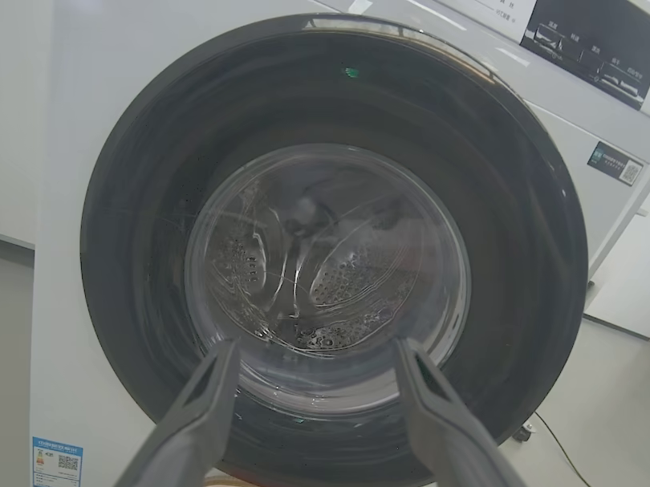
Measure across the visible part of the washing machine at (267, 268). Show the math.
Physical size ≈ 51.1 cm
Opposite edges: (37, 252), (584, 292)
Size in the image = √((584 - 37)² + (292 - 252)²) = 548 px
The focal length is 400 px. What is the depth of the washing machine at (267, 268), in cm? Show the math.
Depth = focal length · physical size / size in the image = 400 · 51.1 / 548 = 37.3 cm
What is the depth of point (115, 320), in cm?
39.3
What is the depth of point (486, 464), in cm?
6.7
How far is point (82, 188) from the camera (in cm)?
36.7
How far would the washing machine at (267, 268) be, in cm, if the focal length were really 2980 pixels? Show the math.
Depth = focal length · physical size / size in the image = 2980 · 51.1 / 548 = 277.9 cm
